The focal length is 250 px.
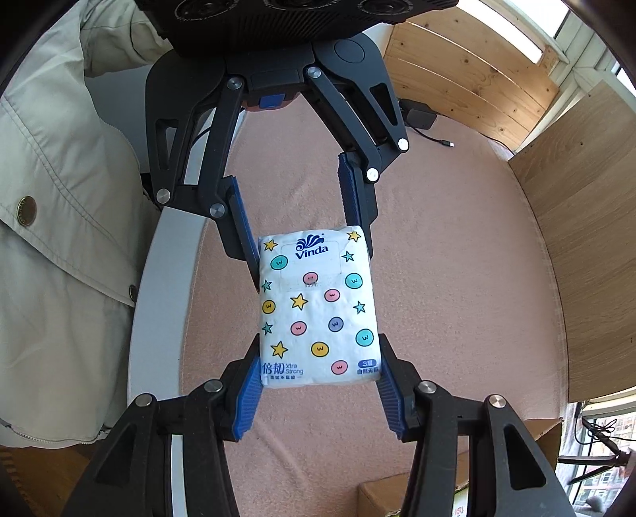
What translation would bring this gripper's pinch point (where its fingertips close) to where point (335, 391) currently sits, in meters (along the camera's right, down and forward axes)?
(0.013, 0.061, 0.055)

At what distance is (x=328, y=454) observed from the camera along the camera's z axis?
16.1 cm

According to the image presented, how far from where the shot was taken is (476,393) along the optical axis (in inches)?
8.76

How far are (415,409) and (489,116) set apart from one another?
2.135ft

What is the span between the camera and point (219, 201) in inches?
3.76

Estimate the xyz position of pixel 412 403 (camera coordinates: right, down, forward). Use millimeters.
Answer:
(31, 43, 68)

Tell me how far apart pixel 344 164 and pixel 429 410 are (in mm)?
103

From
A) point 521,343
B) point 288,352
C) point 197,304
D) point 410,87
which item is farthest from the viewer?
point 410,87

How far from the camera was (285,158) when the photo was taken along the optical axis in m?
0.285

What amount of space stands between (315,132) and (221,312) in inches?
10.76

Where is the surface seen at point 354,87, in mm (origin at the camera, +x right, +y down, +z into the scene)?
(16, -83, 88)

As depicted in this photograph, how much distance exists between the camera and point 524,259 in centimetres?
31.6

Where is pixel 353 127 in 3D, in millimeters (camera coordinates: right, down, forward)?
(16, -63, 94)

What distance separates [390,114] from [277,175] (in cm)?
19.7

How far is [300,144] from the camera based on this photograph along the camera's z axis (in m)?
0.299

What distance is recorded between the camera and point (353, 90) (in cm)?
8.9

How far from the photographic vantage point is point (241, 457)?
0.500 feet

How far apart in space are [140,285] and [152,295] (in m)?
0.019

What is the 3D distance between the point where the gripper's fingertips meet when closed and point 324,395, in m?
0.082

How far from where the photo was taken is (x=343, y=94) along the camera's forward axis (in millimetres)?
94

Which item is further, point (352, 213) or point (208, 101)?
point (352, 213)

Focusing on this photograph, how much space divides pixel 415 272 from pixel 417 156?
20.9 centimetres

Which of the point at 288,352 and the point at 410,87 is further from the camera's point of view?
the point at 410,87

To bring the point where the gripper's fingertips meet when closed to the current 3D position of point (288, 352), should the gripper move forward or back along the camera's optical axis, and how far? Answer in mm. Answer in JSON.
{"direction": "back", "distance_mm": 34}

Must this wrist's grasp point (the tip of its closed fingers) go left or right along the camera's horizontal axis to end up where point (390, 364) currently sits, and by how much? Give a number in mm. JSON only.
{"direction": "right", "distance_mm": 28}

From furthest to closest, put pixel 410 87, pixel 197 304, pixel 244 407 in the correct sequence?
1. pixel 410 87
2. pixel 197 304
3. pixel 244 407

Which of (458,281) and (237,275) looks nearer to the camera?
(237,275)
